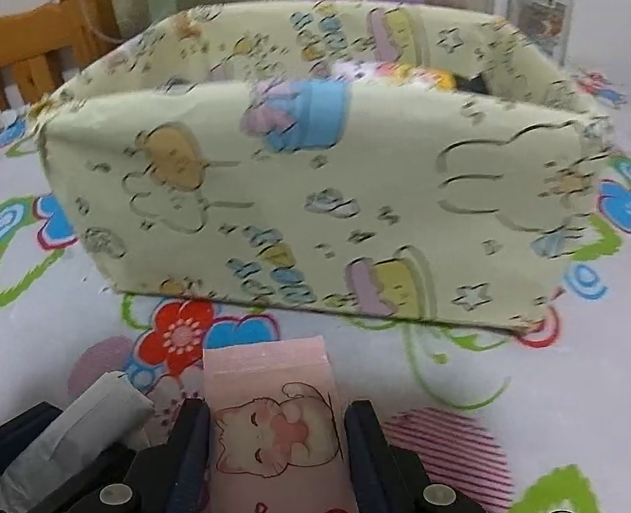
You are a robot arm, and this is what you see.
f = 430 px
Tell me the distance between the camera and the pink wipes pack located at (287, 483). Give it in cm. Approx. 10.2 cm.
Estimate the distance that separates pixel (64, 406) and the pink wipes pack located at (287, 483). Give it in cm. Approx. 10.6 cm.
What's the distance from my viewpoint to the box located at (321, 202)? Give it in cm. Approx. 13.2 cm.
Let me know the depth of pixel (64, 406). Give it in cm. Approx. 14.8 cm.
Estimate, in the real 3D scene, the distance from pixel (468, 236) to the box located at (321, 202). Give it in cm. Approx. 4.8 cm.
What's the depth of pixel (489, 173) in this frame? Give it in cm. Approx. 11.6 cm.
